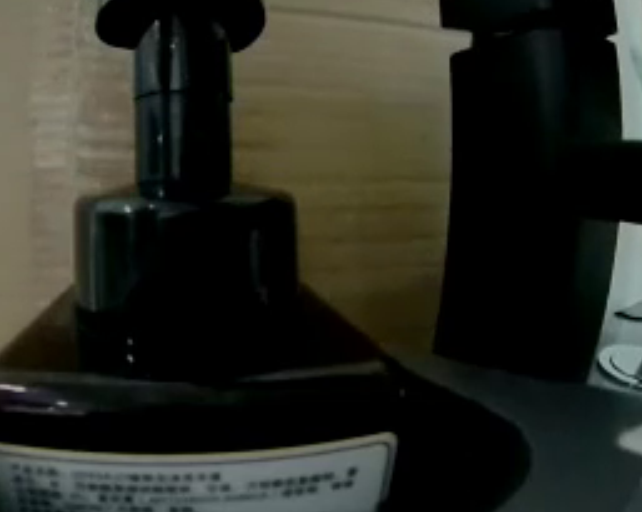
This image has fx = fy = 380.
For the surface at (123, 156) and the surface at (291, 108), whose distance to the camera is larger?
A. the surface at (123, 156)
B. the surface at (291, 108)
B.
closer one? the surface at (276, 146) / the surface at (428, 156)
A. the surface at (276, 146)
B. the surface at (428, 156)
A.
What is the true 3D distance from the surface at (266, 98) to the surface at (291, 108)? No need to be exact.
1 cm
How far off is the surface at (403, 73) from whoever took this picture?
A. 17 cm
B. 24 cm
A.
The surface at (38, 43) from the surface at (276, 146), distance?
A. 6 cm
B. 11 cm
B.
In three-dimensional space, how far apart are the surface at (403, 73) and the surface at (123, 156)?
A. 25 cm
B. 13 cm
B.
